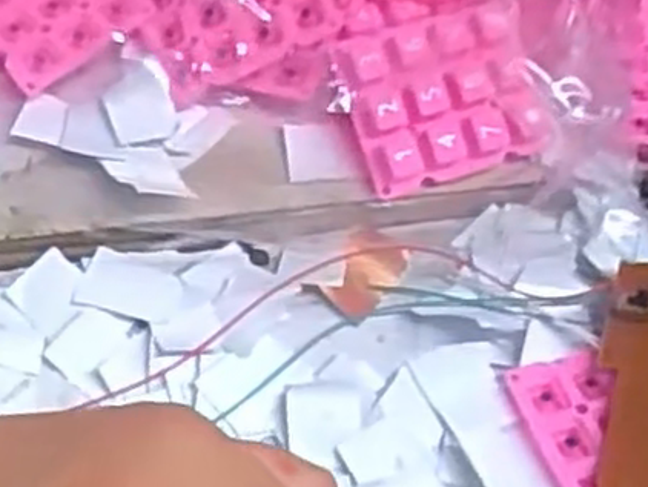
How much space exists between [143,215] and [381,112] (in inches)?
3.03

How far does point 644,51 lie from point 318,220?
4.91 inches

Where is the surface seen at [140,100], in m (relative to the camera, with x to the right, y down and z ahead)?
(-0.057, -0.044, 0.336)

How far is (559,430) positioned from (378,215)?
0.084 metres

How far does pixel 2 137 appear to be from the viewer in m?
0.332

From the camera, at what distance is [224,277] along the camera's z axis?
33.3 centimetres

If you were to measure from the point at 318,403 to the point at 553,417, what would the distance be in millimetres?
66

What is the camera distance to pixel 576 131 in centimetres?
34.7

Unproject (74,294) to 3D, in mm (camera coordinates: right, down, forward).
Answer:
(-74, 15, 322)

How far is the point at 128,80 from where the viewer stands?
342 mm

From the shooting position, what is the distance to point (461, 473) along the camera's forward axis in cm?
31.0

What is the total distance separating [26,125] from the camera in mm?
332

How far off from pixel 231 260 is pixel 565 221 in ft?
0.343

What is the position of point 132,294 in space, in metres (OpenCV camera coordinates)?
(-0.057, 0.015, 0.325)

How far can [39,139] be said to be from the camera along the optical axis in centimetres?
32.9

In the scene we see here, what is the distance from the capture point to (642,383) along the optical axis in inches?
12.30

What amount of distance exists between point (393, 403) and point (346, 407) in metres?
0.015

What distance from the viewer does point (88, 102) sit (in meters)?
0.337
